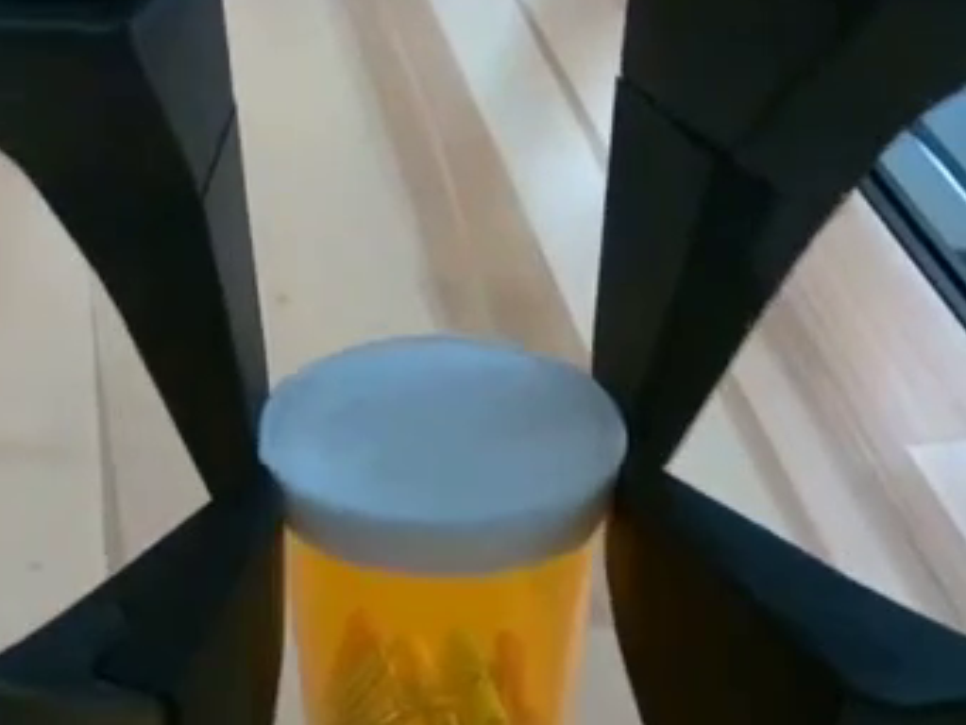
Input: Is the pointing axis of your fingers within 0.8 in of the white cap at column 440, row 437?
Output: Yes
